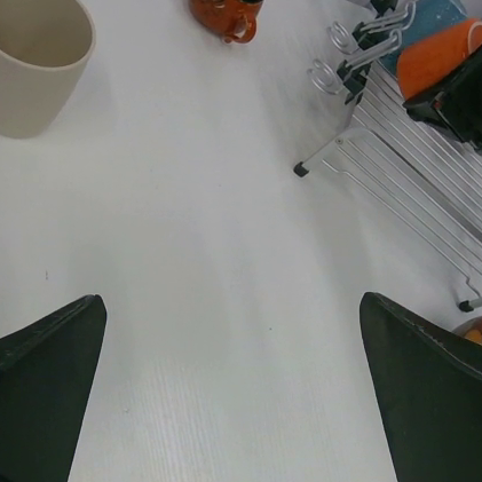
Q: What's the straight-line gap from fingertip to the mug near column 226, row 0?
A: Around 0.423 metres.
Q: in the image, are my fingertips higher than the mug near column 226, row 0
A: No.
